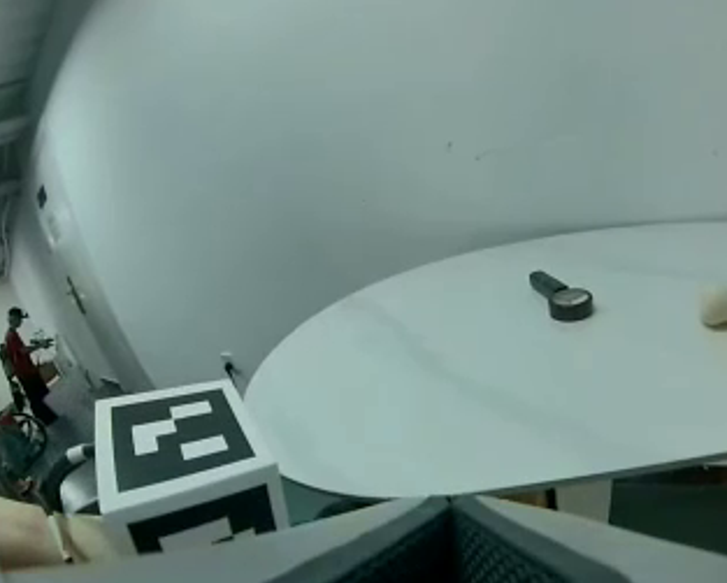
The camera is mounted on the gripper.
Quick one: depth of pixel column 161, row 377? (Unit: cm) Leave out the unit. 219.2
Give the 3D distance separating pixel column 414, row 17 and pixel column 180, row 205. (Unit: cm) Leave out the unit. 104.8
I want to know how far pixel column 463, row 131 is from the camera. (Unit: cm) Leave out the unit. 65.7
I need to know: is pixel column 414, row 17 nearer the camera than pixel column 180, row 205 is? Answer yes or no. Yes.
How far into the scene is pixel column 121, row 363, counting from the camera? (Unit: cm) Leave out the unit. 264.5
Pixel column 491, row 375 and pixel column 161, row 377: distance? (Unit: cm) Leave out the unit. 243.0
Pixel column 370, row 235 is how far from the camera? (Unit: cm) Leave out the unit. 88.1
